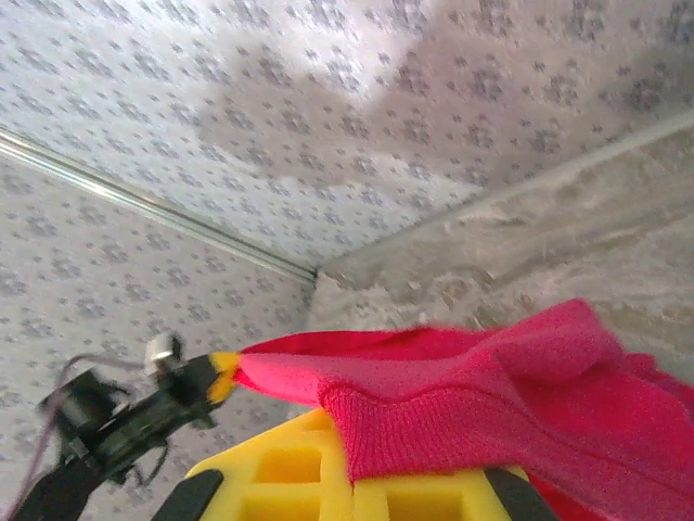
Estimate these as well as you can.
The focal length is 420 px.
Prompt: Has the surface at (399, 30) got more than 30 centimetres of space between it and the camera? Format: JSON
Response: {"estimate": true}

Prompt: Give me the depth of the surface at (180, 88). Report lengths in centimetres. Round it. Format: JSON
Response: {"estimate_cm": 59}

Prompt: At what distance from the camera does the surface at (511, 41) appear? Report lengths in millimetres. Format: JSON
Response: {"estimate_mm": 442}

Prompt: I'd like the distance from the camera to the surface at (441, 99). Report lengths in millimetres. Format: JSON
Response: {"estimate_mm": 526}

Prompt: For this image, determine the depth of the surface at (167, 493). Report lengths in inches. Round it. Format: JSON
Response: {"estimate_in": 31}

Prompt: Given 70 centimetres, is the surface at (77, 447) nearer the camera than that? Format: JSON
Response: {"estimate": true}

